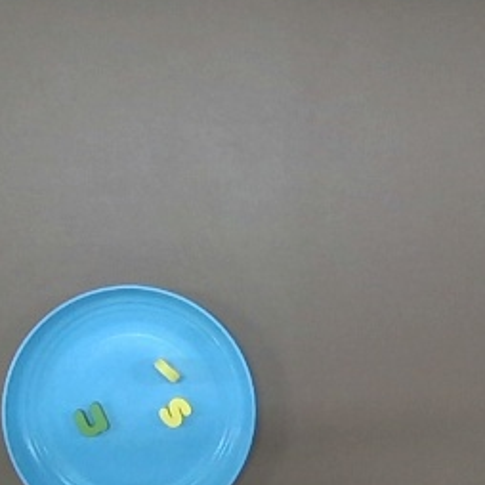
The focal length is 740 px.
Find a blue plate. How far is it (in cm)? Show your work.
Position in the image: (138, 480)
Endpoints: (2, 412), (254, 412)
Size in pixels = 254 - 2 = 252 px
True size ≈ 19.8 cm
Distance = focal length * true size / size in pixels = 740 * 19.8 / 252 = 58.1 cm
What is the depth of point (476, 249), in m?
0.62
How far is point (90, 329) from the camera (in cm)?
59.7
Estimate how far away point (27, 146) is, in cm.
60.4
